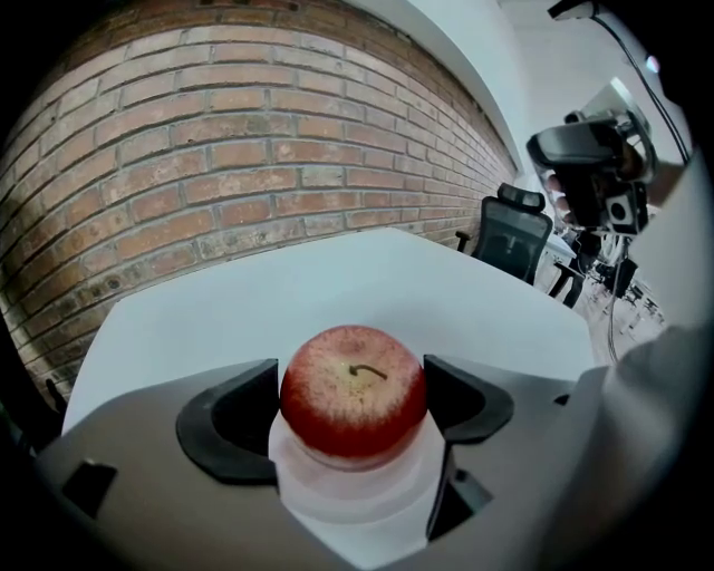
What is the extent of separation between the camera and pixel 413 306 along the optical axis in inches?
8.93

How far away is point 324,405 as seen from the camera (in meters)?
0.070

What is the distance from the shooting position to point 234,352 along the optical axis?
0.490ft

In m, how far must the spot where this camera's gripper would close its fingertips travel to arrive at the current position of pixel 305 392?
0.049

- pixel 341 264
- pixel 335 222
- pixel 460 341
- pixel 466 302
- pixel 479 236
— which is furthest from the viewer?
pixel 479 236

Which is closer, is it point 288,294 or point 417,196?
point 288,294

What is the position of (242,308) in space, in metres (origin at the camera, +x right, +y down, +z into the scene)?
(-0.160, 0.035, 0.207)

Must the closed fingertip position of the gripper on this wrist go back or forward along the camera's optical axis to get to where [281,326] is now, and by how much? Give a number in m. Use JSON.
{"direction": "forward", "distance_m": 0.078}

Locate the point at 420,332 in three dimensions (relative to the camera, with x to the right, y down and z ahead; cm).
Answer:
(7.3, 5.8, 18.7)

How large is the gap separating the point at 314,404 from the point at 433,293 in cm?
23.2

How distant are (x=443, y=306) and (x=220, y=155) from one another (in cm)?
46.2

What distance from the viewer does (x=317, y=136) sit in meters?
0.299

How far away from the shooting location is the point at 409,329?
0.627ft

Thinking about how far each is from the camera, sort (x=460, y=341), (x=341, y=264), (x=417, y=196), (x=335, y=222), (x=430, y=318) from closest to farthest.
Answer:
1. (x=460, y=341)
2. (x=430, y=318)
3. (x=341, y=264)
4. (x=335, y=222)
5. (x=417, y=196)

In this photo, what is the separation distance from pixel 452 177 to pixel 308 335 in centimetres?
91.1

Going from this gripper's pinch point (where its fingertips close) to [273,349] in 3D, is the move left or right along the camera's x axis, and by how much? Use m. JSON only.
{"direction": "left", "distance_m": 0.095}

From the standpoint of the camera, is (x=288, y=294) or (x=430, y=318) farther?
(x=288, y=294)

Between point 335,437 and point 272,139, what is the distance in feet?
1.438

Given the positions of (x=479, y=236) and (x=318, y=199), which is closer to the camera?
(x=318, y=199)

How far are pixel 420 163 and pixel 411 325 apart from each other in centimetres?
59.9

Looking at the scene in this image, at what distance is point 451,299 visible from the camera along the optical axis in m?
0.239

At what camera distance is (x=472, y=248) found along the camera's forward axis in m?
1.082

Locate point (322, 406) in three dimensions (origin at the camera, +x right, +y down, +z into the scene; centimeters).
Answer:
(-1.7, 6.0, 7.0)

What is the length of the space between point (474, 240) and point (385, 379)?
139.0 centimetres

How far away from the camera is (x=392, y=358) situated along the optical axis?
91 millimetres

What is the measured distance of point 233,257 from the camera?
0.316 metres

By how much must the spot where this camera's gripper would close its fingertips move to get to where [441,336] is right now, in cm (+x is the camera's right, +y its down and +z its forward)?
(9.1, 0.9, 7.2)
